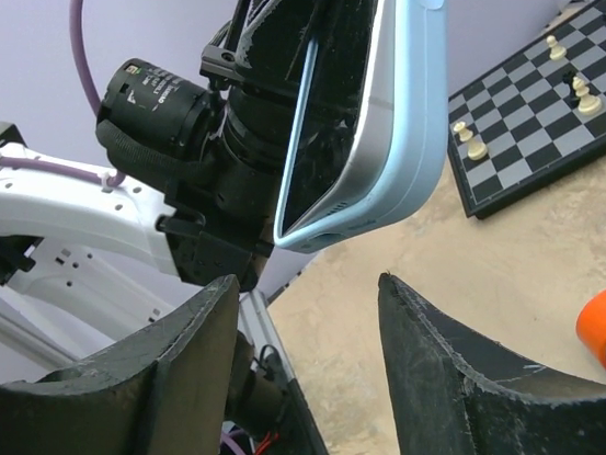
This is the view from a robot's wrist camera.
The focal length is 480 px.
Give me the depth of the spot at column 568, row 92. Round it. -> ~59 cm
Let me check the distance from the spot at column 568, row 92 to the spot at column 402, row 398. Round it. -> ~60 cm
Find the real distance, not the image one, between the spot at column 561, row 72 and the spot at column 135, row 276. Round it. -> ~70 cm
